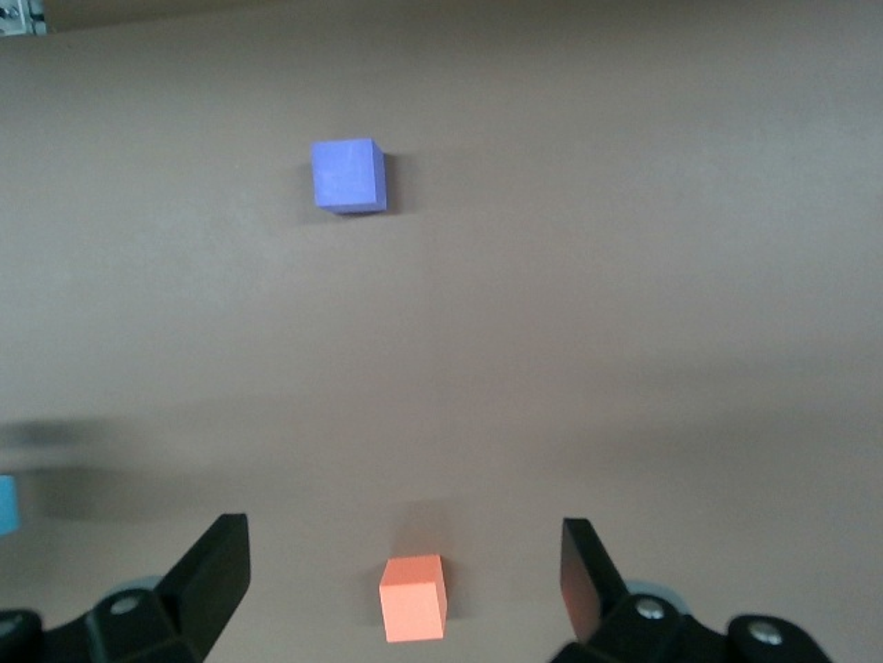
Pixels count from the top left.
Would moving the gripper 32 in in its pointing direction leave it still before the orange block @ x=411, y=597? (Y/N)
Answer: N.
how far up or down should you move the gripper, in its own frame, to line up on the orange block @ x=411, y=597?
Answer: Down 10.2 in.
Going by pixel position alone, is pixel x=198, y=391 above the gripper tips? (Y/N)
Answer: Y.
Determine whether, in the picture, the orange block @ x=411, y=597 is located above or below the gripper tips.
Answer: Below.
